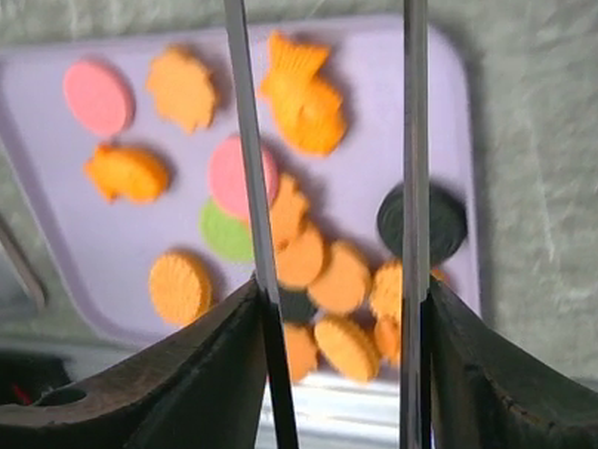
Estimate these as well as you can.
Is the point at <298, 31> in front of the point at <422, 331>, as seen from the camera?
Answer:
No
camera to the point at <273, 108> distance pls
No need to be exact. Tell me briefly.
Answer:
Somewhere near 11 inches.
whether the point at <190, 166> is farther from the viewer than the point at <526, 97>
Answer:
Yes
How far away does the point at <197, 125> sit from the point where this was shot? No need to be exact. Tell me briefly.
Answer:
About 13 inches from the camera.
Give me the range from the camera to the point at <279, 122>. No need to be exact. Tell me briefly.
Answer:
12 inches.
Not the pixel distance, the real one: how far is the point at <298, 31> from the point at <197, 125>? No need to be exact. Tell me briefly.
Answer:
roughly 3 inches
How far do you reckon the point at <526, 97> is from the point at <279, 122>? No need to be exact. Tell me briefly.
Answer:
approx 5 inches
